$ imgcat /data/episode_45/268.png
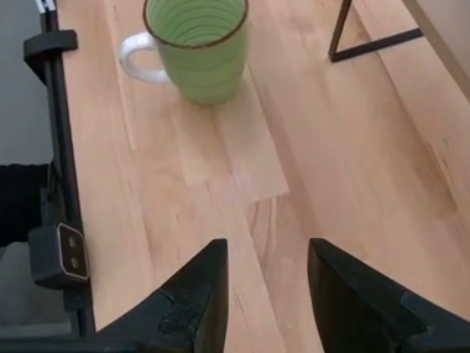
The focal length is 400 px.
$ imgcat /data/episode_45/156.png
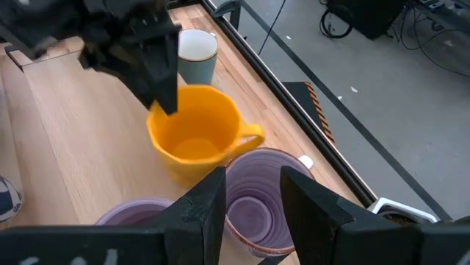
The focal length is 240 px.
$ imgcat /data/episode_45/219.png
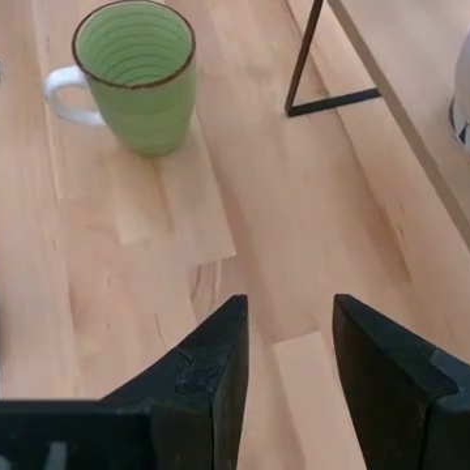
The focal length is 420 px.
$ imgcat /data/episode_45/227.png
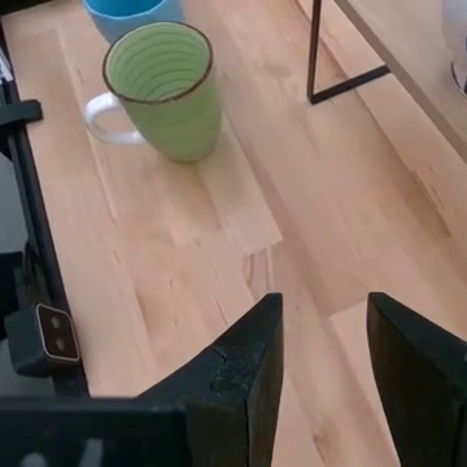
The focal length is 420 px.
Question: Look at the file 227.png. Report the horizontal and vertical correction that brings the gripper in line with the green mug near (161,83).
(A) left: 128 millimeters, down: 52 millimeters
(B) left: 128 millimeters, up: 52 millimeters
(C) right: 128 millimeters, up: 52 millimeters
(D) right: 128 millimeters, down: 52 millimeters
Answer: B

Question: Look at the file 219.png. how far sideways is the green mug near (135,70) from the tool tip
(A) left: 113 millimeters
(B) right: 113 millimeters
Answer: A

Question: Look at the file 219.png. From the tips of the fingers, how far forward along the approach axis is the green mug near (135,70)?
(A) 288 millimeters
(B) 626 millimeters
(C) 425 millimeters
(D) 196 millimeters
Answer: A

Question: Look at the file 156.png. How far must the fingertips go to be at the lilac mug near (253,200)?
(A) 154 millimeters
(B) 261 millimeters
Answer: A

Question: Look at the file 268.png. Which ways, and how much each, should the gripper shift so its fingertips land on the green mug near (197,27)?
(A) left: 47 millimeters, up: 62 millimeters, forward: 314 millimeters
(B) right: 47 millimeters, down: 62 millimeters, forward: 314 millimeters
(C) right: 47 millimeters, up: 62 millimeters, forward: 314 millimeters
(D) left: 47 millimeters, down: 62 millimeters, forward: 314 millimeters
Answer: A

